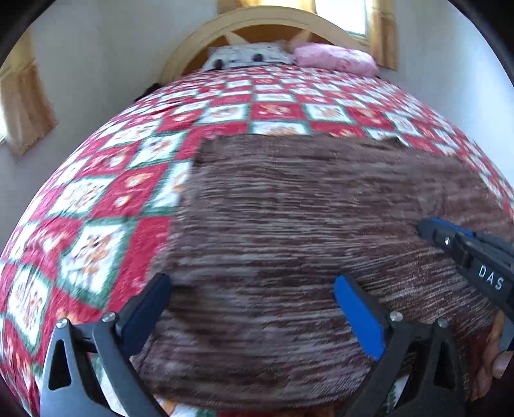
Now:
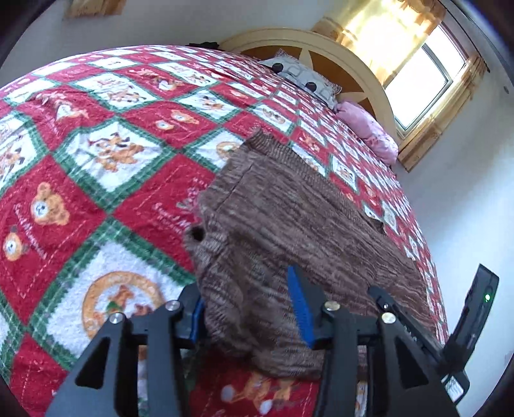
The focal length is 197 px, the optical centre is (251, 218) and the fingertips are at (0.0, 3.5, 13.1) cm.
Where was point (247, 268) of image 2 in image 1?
[223, 307]
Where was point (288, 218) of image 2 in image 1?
[261, 214]
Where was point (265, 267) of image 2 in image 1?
[246, 296]
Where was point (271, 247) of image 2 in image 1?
[241, 271]
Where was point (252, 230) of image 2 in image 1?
[209, 267]
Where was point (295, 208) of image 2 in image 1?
[268, 197]
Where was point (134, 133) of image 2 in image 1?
[101, 226]
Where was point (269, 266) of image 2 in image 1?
[250, 293]
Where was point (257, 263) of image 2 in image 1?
[233, 297]
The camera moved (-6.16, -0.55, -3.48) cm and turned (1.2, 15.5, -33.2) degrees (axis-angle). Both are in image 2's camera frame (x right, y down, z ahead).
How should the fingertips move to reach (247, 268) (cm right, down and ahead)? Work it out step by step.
In image 1: (223, 307)
Lens distortion: small
Corrected for the turn = (223, 307) rotated by (-1.2, -15.5, 33.2) degrees = (114, 272)
Disparity in x = 114 - 247 = -133 px
Pixels from centre = 114 - 251 = -137 px
Depth = (focal length · move right - pixels from centre · move ahead) / disparity = (197 · (-6.16) - (-137) · (-3.48)) / (-133) = (-1213.52 - 476.76) / (-133) = -1690.28 / (-133) = 12.7 cm
Right of the camera = (x - centre x) · depth / focal length = (247 - 251) · 12.7 / 197 = -0.3 cm
Down from the camera = (y - centre y) · depth / focal length = (268 - 218) · 12.7 / 197 = 3.2 cm
From the fingertips = (right, down, depth) - fingertips = (-0.3, 3.2, 12.7) - (0.0, 3.5, 13.1) = (-0.3, -0.3, -0.4) cm
Between the fingers? yes
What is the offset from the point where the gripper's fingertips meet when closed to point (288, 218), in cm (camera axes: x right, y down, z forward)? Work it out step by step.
In image 1: (261, 214)
Lens distortion: small
Corrected for the turn = (261, 214) rotated by (-1.2, -15.5, 33.2) degrees = (209, 209)
Disparity in x = 209 - 288 = -79 px
Pixels from centre = 209 - 251 = -42 px
Depth = (focal length · move right - pixels from centre · move ahead) / disparity = (197 · (-6.16) - (-42) · (-3.48)) / (-79) = (-1213.52 - 146.16) / (-79) = -1359.68 / (-79) = 17.2 cm
Right of the camera = (x - centre x) · depth / focal length = (288 - 251) · 17.2 / 197 = 3.2 cm
Down from the camera = (y - centre y) · depth / focal length = (218 - 218) · 17.2 / 197 = 0.0 cm
From the fingertips = (right, down, depth) - fingertips = (3.2, 0.0, 17.2) - (0.0, 3.5, 13.1) = (3.2, -3.5, 4.1) cm
Between the fingers? no
